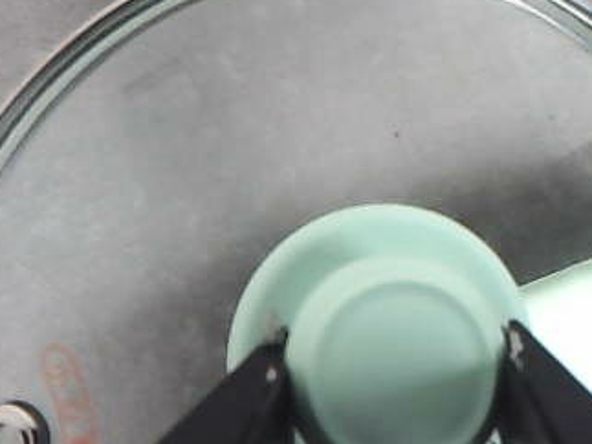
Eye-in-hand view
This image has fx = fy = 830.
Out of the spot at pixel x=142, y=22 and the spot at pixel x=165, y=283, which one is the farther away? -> The spot at pixel x=165, y=283.
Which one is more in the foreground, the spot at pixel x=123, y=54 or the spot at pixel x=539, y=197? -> The spot at pixel x=123, y=54.
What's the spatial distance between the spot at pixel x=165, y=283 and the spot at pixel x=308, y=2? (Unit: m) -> 0.147 m.
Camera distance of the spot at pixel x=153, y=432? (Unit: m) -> 0.378 m.
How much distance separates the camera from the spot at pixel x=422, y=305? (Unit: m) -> 0.109 m.
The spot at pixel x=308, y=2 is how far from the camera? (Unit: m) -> 0.396 m.
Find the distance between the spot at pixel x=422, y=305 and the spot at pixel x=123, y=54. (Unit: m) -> 0.079 m.
